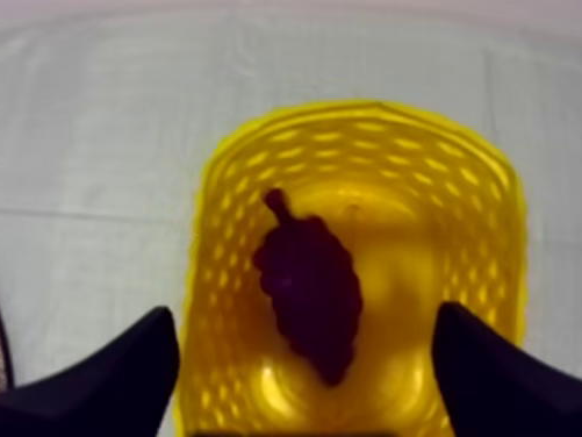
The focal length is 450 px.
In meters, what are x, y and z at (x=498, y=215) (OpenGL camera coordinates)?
(0.121, 0.002, -0.244)

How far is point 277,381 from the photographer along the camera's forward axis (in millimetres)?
299

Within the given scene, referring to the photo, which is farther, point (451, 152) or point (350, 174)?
point (350, 174)

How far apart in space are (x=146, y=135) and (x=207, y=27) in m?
0.11

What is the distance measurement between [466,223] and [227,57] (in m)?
0.23

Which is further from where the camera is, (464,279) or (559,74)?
(559,74)

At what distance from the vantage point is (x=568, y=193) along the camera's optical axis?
323 millimetres

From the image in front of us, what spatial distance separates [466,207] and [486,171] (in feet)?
0.13

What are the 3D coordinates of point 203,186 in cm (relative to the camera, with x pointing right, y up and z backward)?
(-4.4, 1.6, -22.6)

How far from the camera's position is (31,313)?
0.32 m

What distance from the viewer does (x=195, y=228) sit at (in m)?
0.22

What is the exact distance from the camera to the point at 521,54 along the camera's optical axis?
1.153 feet

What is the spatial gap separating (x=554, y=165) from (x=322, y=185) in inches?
7.76

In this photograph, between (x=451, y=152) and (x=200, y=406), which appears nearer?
(x=200, y=406)

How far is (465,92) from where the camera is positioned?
13.61 inches

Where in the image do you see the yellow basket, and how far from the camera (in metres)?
(224, 221), 0.252 metres

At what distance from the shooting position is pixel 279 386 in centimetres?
29.8

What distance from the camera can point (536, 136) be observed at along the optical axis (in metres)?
0.34
